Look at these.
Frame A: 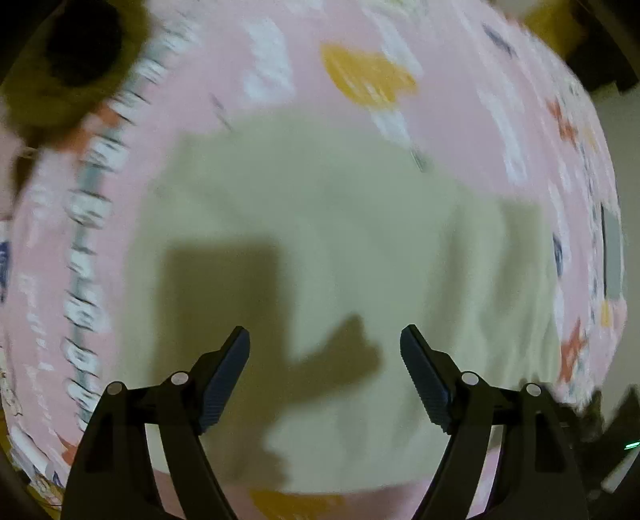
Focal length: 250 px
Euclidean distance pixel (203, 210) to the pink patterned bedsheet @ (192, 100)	5.5 inches
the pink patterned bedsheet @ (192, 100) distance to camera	7.9 inches
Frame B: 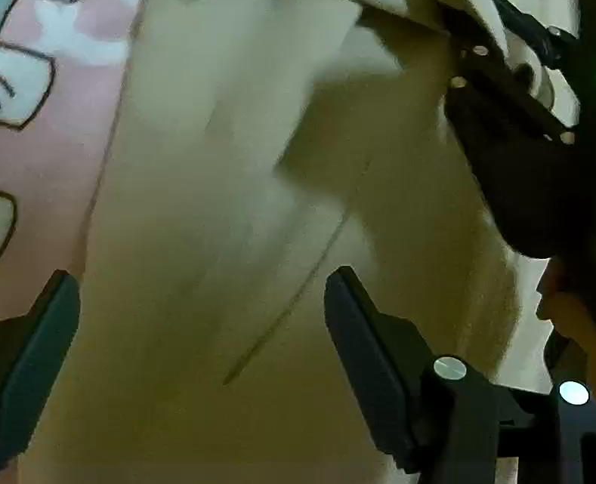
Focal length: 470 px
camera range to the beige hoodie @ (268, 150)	7.9 inches
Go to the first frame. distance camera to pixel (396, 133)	8.9 inches
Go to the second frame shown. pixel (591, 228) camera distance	5.7 inches
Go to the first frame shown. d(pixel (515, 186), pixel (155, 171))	17.8 inches
